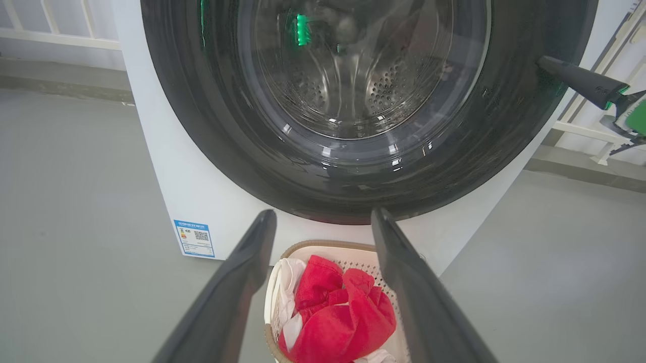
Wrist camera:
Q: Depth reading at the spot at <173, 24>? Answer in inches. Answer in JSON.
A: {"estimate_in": 10.4}
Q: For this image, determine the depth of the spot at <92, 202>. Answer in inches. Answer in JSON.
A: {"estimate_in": 26.6}
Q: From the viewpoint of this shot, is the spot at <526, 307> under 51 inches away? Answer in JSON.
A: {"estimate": true}
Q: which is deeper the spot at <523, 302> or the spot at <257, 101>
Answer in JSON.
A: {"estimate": "spot at <523, 302>"}
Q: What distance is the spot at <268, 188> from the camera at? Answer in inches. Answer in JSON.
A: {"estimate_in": 15.4}
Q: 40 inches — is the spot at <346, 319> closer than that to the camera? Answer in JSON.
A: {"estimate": true}
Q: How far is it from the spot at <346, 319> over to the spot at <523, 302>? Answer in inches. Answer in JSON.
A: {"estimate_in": 21.0}
